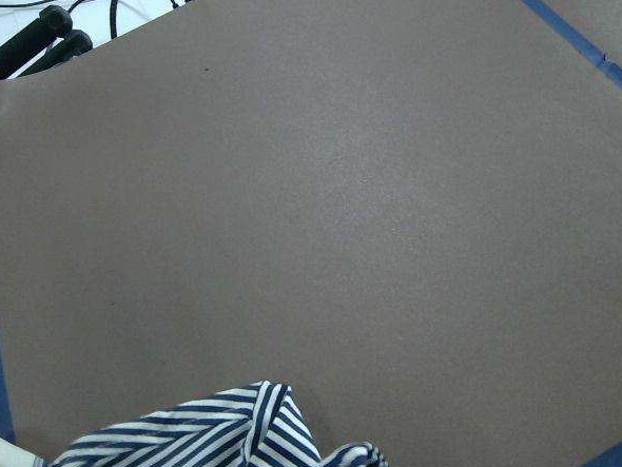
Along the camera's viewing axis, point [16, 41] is 46 cm out.
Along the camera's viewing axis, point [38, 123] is 36 cm out.
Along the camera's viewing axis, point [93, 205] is 32 cm out.
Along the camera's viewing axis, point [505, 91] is 30 cm out.
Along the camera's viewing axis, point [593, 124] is 28 cm out.
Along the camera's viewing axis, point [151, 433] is 24 cm out.
